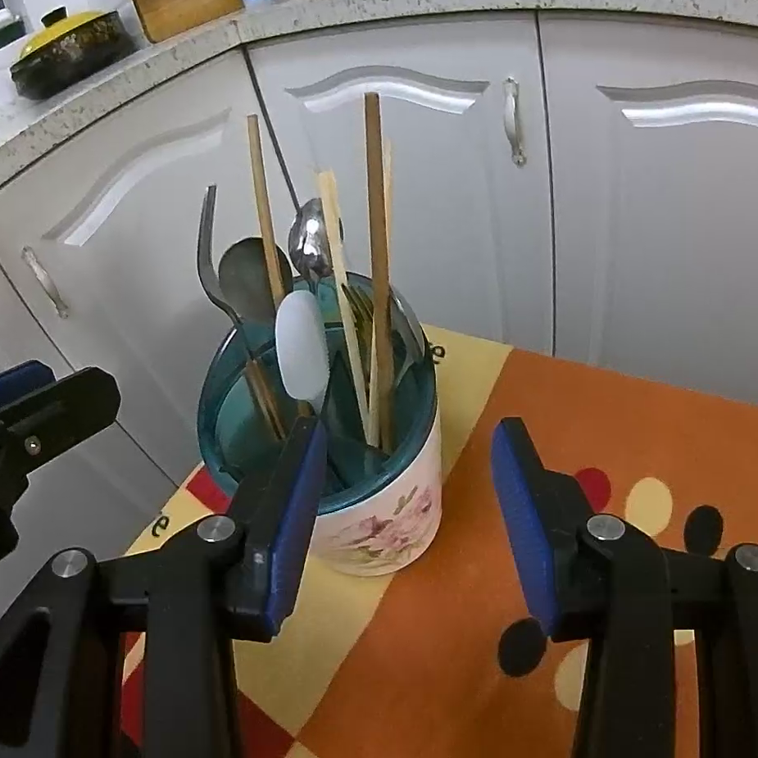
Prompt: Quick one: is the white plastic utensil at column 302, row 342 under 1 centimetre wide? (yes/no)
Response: no

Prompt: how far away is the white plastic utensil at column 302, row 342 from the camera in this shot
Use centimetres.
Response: Close to 25.2 centimetres.

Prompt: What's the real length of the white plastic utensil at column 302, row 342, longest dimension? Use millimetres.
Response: I make the white plastic utensil at column 302, row 342 about 60 millimetres.

